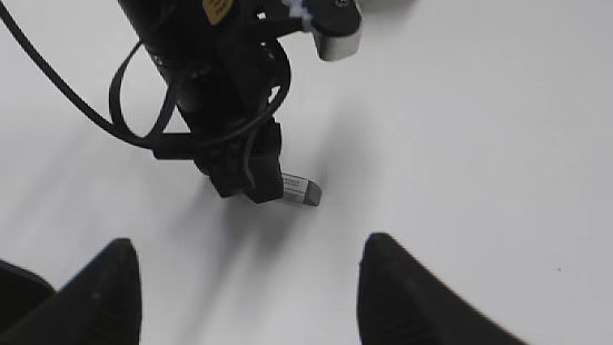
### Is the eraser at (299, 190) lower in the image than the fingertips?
No.

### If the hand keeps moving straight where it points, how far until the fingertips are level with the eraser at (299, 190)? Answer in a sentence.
I'd say 24.0 cm.

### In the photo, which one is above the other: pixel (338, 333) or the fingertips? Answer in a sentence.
The fingertips appear above pixel (338, 333) in the photo.

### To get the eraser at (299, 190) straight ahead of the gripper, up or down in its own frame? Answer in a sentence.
Move the gripper down.

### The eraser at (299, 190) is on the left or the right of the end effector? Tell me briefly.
My answer: right.

